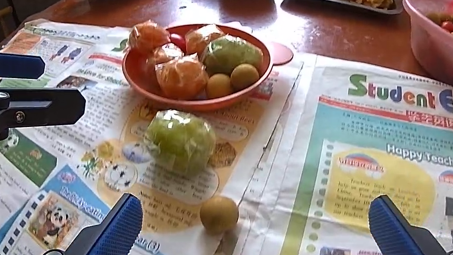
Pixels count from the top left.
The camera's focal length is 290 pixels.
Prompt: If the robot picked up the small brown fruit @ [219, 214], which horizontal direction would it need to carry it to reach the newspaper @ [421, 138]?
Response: Right

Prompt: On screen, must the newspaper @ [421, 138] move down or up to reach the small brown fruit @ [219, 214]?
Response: Down

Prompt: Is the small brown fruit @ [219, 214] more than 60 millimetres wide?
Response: No

